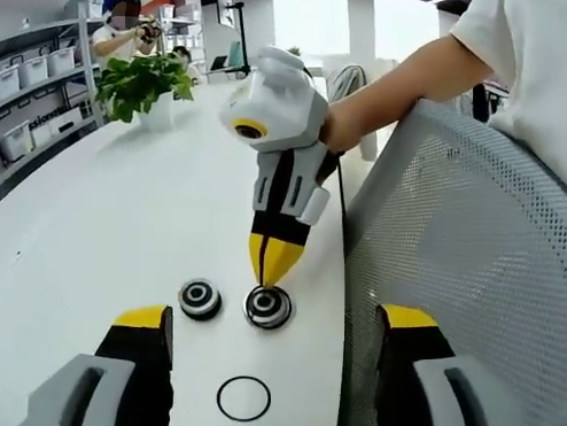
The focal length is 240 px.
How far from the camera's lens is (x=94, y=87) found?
5.498 feet

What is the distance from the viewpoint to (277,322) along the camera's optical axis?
0.20 metres

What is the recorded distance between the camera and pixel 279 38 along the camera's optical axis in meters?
4.54

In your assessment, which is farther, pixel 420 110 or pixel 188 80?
pixel 188 80

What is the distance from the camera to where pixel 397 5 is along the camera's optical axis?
11.700ft

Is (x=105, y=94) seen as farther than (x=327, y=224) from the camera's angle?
Yes

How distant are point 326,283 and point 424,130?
199 mm

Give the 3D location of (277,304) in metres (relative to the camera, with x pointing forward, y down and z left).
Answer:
(0.212, 0.084, 0.006)

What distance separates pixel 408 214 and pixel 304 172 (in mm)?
121

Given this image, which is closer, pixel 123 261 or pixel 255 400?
pixel 255 400

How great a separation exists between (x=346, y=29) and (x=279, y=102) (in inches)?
232.05

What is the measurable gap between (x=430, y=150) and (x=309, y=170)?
0.14 metres

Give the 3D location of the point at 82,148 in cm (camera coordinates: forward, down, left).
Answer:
(74.7, -25.7, 86.5)

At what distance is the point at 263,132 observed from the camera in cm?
18.9

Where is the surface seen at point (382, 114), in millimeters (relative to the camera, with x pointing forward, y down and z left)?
(243, -111, -113)

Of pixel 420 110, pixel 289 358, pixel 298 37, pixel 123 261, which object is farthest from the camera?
pixel 298 37

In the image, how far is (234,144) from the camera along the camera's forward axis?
1.877ft

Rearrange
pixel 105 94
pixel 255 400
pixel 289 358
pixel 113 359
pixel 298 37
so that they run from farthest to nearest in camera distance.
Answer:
pixel 298 37
pixel 105 94
pixel 289 358
pixel 255 400
pixel 113 359

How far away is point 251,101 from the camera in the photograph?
0.16m

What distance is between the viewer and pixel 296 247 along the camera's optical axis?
0.20 m

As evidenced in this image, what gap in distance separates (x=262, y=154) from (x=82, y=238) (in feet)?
1.15

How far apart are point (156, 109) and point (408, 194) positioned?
2.667 feet

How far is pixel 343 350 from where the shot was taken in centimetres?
19.1
